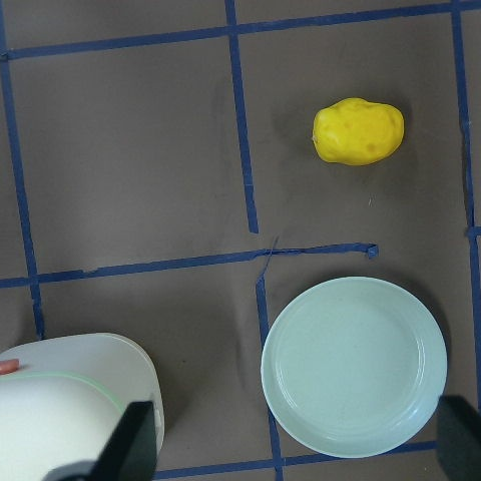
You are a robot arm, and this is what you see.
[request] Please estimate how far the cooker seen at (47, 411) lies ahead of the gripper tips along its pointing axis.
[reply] Approx. 0.171 m
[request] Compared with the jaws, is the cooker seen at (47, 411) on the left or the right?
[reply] Left
